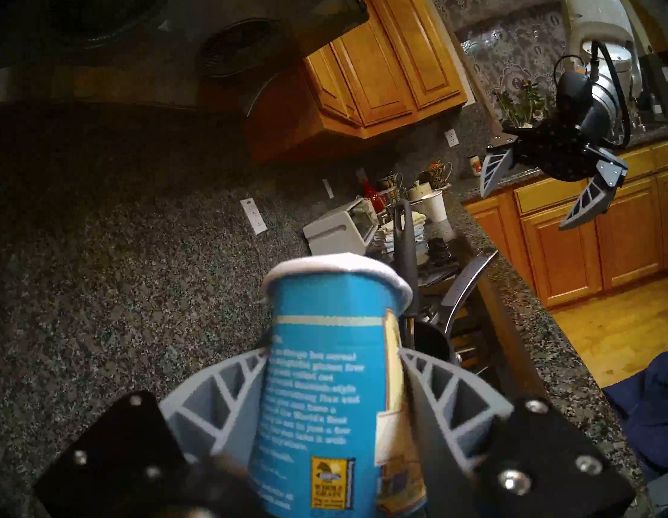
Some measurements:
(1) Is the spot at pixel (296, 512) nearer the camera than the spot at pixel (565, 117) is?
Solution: yep
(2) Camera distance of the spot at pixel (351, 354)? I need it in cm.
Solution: Roughly 8.4 cm from the viewpoint.
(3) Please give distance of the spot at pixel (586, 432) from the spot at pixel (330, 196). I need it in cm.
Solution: Straight line: 153.1 cm.
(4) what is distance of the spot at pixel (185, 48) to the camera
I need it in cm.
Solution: I'd say 53.4 cm.
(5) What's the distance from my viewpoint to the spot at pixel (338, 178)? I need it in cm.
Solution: 187.1 cm or so.
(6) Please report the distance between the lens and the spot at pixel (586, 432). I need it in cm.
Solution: 20.4 cm from the camera.
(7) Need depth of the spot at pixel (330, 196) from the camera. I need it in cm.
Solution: It's about 163.0 cm away.
